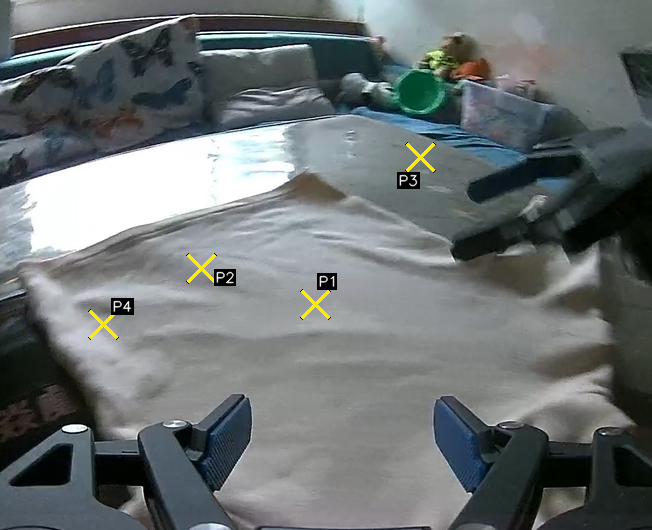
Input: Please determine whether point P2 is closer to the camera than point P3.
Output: yes
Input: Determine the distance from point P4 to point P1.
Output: roughly 13.6 centimeters
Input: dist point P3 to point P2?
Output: roughly 39.2 centimeters
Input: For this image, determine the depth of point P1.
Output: roughly 28.8 centimeters
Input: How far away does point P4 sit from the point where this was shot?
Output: roughly 25.8 centimeters
